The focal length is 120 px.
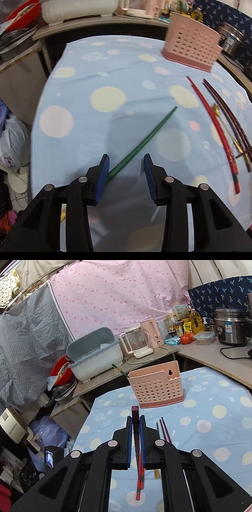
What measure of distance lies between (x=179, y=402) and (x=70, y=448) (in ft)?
3.366

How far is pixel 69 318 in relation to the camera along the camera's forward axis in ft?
2.773

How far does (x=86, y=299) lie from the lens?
0.796 meters

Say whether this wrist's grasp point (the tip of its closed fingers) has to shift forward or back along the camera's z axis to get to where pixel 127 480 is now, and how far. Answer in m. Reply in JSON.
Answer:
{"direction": "forward", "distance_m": 0.120}

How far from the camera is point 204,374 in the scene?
498mm

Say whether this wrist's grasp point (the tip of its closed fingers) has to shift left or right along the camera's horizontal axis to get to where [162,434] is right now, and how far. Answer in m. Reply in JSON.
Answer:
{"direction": "right", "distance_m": 0.100}

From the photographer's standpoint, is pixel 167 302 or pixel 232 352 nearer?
pixel 232 352

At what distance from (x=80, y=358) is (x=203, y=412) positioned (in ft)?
3.156

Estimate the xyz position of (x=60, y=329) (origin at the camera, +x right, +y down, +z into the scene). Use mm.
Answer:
(-593, -501, 865)

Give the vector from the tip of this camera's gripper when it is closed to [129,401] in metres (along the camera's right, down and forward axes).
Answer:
(0.003, 0.030, 0.431)

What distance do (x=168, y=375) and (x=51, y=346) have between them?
103.1cm

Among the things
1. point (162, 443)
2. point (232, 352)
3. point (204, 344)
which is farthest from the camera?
point (204, 344)

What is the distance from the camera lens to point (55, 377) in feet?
2.974

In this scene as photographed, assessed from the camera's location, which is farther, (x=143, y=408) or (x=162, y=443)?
(x=143, y=408)

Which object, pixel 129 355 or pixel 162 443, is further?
pixel 129 355

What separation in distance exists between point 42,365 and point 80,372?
1.512 ft

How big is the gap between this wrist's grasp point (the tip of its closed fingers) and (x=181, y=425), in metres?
0.270

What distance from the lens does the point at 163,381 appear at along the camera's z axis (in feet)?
1.290

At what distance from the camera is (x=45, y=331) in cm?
82.5

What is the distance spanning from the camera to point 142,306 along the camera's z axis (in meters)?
0.922

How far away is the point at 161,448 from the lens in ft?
0.216

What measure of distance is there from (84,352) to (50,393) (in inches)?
19.32

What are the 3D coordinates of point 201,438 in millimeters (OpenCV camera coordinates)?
(205, 145, 261)

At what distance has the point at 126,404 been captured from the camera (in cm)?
54.3

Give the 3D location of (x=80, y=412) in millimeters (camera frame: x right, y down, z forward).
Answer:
(-355, 204, 879)

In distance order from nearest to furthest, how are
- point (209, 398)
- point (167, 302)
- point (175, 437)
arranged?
point (175, 437) → point (209, 398) → point (167, 302)

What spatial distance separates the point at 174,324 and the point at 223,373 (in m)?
0.792
